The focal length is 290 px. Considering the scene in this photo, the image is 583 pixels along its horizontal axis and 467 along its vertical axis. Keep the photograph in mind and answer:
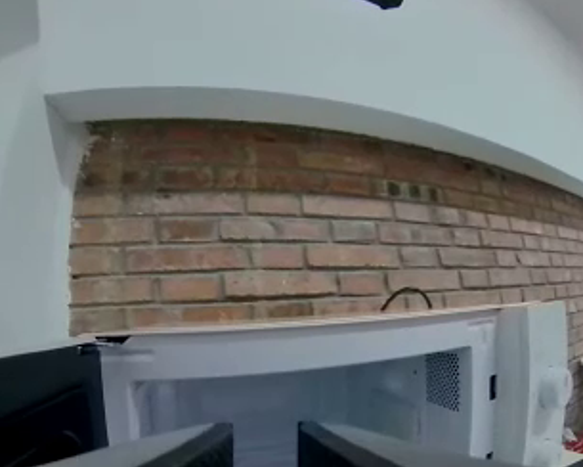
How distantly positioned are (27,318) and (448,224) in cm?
94.5

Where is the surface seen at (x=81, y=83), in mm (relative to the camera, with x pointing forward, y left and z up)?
(419, 360, 282)

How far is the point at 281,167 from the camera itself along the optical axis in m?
0.65

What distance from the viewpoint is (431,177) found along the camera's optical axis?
31.06 inches

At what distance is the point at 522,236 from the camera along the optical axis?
866 millimetres

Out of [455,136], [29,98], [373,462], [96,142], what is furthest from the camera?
[455,136]

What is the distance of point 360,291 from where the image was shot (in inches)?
24.21

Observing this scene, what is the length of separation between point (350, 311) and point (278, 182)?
1.046 feet

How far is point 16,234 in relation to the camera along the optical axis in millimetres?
319

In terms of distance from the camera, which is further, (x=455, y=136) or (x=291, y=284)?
(x=455, y=136)

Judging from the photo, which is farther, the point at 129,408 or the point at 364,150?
the point at 364,150

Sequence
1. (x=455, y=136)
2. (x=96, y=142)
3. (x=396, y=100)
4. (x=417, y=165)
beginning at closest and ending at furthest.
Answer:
(x=96, y=142), (x=396, y=100), (x=455, y=136), (x=417, y=165)

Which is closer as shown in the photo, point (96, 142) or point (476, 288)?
point (96, 142)

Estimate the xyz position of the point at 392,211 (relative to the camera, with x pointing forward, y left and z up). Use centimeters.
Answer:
(70.9, -25.0, 5.8)

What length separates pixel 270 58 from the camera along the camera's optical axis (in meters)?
0.55

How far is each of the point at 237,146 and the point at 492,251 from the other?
0.77 metres

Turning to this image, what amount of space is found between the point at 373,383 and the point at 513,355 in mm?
199

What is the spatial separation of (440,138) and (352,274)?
0.42 meters

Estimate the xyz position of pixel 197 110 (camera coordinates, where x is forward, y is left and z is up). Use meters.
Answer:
(0.543, 0.179, 0.248)

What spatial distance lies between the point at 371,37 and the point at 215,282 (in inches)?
27.59

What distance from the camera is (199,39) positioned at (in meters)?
0.52

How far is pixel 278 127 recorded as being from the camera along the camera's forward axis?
26.89 inches

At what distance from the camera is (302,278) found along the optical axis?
0.59m
